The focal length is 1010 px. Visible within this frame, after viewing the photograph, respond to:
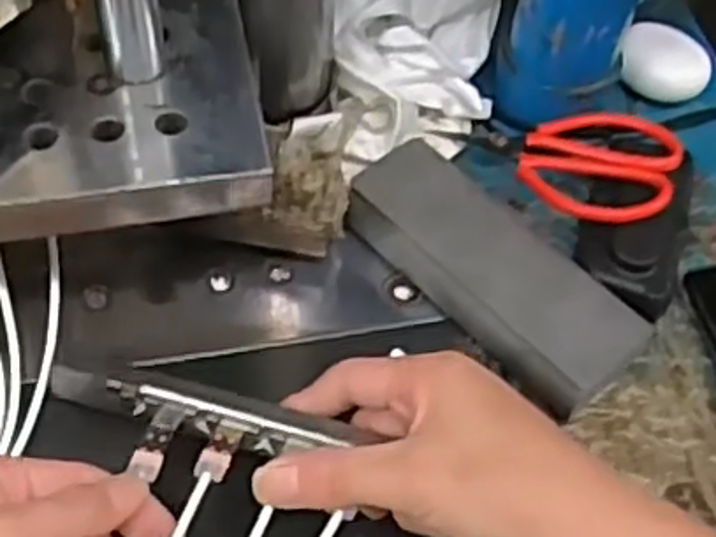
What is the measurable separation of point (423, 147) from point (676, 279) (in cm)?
14.6

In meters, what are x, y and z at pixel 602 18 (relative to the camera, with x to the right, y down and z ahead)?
(0.121, -0.123, 0.507)

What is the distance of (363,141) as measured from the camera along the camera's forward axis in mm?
529

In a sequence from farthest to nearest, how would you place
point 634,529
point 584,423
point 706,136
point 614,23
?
point 706,136
point 614,23
point 584,423
point 634,529

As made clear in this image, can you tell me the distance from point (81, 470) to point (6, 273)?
11.0 centimetres

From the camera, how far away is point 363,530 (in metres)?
0.435

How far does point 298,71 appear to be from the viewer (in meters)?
0.517

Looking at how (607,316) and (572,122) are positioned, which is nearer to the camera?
(607,316)

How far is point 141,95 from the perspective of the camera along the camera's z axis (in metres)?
0.419

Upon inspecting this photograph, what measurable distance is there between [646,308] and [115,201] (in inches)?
10.16

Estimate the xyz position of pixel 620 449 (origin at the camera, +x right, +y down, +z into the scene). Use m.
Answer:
(0.120, 0.083, 0.464)

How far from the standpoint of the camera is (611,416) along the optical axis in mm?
471

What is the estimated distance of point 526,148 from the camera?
54.2cm

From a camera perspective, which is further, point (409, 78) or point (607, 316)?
point (409, 78)

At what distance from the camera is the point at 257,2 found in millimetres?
480

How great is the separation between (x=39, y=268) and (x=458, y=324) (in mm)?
199

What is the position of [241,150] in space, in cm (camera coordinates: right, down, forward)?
(-4.5, -4.5, 39.3)

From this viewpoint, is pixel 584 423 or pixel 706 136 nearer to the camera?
pixel 584 423

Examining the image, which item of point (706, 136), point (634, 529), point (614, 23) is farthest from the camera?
point (706, 136)

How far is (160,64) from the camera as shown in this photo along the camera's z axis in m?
0.416

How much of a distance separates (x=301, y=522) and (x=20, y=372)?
149 mm

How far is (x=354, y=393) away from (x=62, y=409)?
5.16 inches

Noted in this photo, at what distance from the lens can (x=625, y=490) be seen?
14.18 inches
